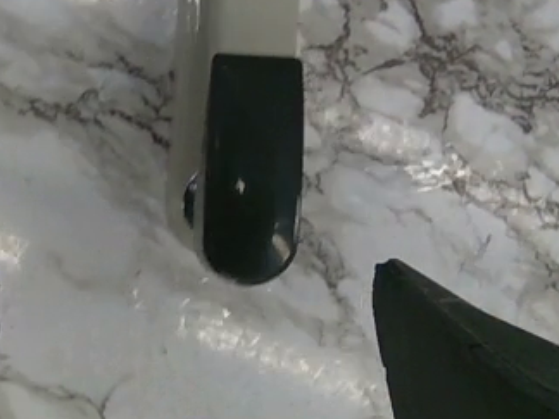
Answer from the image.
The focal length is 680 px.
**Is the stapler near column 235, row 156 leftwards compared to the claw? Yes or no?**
no

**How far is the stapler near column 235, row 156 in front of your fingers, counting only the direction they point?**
0.043 m

